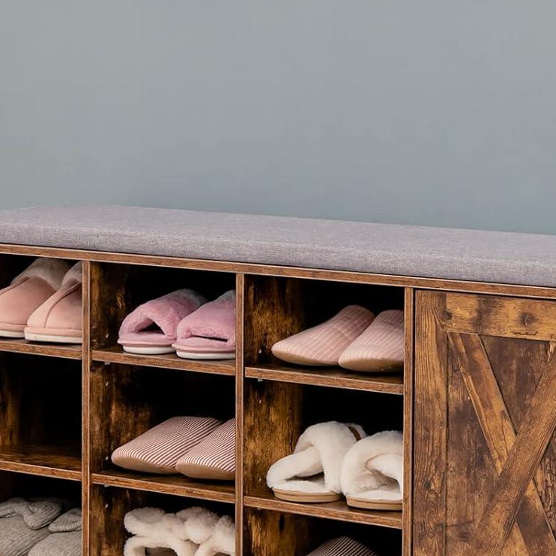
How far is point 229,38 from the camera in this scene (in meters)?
2.93

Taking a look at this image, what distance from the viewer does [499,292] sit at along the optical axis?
2.30m

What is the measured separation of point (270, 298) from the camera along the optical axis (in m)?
2.58

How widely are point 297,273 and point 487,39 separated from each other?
0.56 metres

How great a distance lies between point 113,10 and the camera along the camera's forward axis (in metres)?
3.05

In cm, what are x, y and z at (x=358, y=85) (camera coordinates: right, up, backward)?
(15, 35, -282)

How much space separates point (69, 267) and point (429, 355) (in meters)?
0.83

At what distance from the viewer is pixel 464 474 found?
2368mm

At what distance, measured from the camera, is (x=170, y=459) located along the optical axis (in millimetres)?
2683

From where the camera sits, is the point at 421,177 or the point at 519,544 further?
the point at 421,177

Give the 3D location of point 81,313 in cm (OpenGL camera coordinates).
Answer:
(-35, -6, -276)

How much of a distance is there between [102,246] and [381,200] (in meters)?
0.52

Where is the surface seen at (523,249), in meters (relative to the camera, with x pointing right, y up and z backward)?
(0.38, 0.04, -2.41)

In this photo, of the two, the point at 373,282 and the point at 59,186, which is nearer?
the point at 373,282

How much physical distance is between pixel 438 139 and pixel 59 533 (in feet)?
3.25

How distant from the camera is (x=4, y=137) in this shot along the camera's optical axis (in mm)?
3201

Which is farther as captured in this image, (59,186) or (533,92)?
(59,186)

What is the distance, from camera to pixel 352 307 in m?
2.63

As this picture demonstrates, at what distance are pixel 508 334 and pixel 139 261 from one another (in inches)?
25.9

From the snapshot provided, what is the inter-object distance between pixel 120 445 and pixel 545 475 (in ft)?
2.72

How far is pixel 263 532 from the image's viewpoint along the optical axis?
8.55 feet
